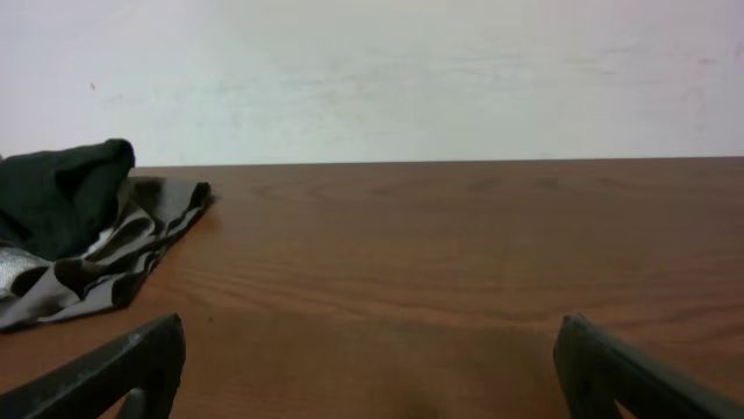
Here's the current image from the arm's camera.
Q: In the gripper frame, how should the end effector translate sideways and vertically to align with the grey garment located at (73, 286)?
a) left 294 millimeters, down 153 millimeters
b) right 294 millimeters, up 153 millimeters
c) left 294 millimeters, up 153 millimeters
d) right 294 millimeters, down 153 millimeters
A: a
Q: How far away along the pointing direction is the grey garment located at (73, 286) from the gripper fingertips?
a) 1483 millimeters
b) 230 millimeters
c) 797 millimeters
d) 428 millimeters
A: b
